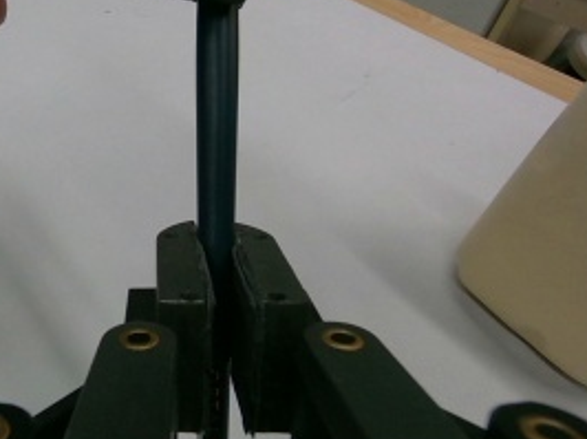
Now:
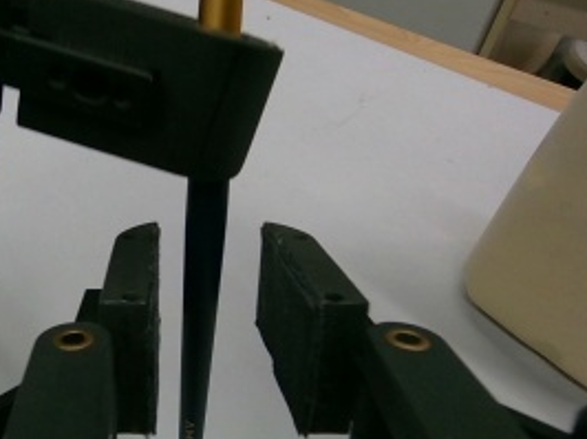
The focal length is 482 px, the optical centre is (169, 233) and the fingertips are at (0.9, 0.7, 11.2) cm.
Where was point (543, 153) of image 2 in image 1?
[551, 138]
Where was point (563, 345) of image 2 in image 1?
[549, 331]
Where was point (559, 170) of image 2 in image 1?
[565, 156]
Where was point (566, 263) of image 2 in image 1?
[561, 250]
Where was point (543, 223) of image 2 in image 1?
[544, 209]
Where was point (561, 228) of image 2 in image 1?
[561, 214]
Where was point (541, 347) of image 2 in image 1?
[527, 333]
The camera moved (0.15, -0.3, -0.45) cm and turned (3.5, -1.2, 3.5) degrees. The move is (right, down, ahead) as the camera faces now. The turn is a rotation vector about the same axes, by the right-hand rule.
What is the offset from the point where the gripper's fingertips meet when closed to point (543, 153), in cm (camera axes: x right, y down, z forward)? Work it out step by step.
Match in image 1: (551, 138)
Lens distortion: small
Without the rotation = (551, 138) rotated by (-3.5, 1.2, -3.5) degrees = (557, 143)
Parallax in x = 557 - 543 = 14 px
Pixels from centre = 557 - 169 = 388 px
Depth = (focal length × move right - pixels from centre × move ahead) / parallax = (482 × 0.15 - 388 × (-0.45)) / 14 = (72.3 - (-174.6)) / 14 = 246.9 / 14 = 17.6 cm
Right of the camera ≈ 13.9 cm
Down from the camera ≈ -3.0 cm
Offset = (right, down, depth) - fingertips = (13.9, -3.0, 17.6) - (0.9, 0.7, 11.2) = (13.0, -3.7, 6.4) cm
Is that point where the fingertips would close? no
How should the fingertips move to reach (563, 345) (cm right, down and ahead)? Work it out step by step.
Match in image 1: (549, 331)
Lens distortion: small
Without the rotation = (549, 331) rotated by (-3.5, 1.2, -3.5) degrees = (577, 339)
Parallax in x = 577 - 563 = 14 px
Pixels from centre = 577 - 169 = 408 px
Depth = (focal length × move right - pixels from centre × move ahead) / parallax = (482 × 0.15 - 408 × (-0.45)) / 14 = (72.3 - (-183.6)) / 14 = 255.9 / 14 = 18.3 cm
Right of the camera ≈ 15.2 cm
Down from the camera ≈ 4.3 cm
Offset = (right, down, depth) - fingertips = (15.2, 4.3, 18.3) - (0.9, 0.7, 11.2) = (14.3, 3.6, 7.1) cm
Is that point where the fingertips would close? no
